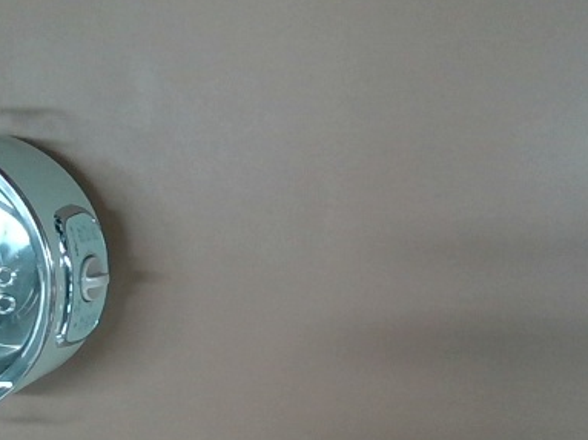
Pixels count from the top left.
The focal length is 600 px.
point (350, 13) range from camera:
57.6 cm.
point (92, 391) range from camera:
61.1 cm.
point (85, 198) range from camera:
56.1 cm.
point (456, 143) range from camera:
57.8 cm.
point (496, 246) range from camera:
58.2 cm.
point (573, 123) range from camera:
57.2 cm.
